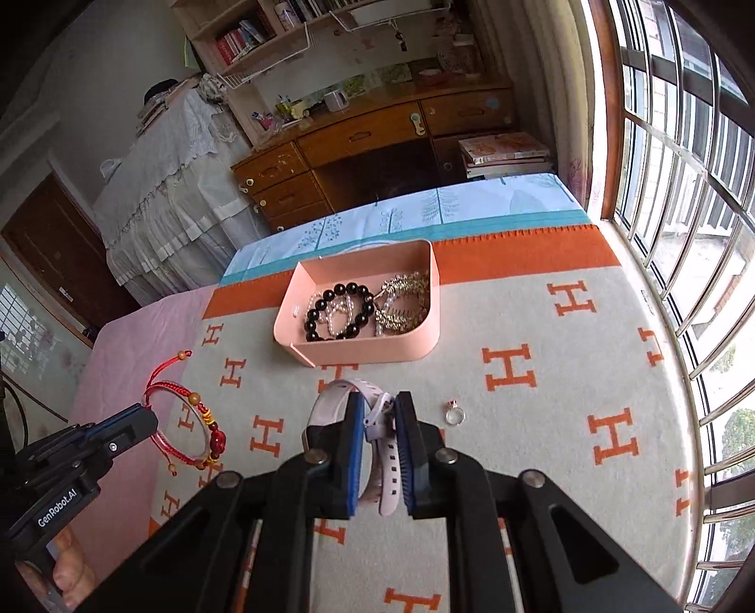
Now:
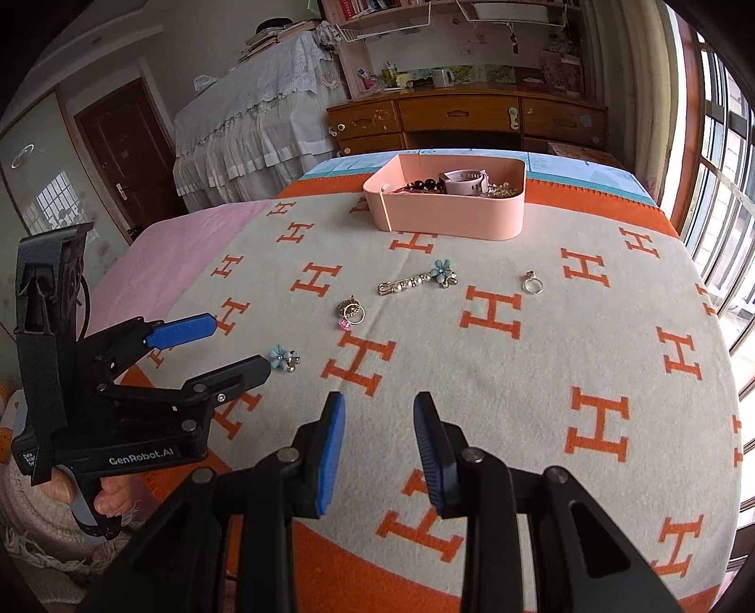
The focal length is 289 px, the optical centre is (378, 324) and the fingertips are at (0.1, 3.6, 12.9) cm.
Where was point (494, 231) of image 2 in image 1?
[411, 351]
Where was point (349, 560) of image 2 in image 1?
out of view
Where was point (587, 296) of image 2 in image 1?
[512, 408]
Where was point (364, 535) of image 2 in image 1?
out of view
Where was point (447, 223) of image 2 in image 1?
[364, 354]
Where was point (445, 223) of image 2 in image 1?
[361, 356]
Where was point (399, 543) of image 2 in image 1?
out of view
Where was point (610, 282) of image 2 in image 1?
[538, 378]
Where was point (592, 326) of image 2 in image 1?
[517, 444]
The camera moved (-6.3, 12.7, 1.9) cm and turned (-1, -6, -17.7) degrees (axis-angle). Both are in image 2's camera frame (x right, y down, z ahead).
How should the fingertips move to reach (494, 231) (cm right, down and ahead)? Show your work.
In image 1: (411, 351)
Lens distortion: too large to triangulate
Estimated depth: about 25.2 cm
Right of the camera: about 11.2 cm
Down from the camera: about -9.0 cm
Offset = (right, down, depth) - fingertips = (11.2, -9.0, 25.2) - (0.1, 3.6, 12.9) = (11.1, -12.6, 12.3) cm
If I closed now, would that point be between the fingertips? no
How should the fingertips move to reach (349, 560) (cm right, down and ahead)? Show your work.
In image 1: out of view, so can't triangulate
Estimated depth: about 12.1 cm
Right of the camera: about -1.6 cm
Down from the camera: about 13.2 cm
Offset = (right, down, depth) - fingertips = (-1.6, 13.2, 12.1) - (0.1, 3.6, 12.9) = (-1.7, 9.6, -0.8) cm
If I closed now, would that point be between the fingertips? no
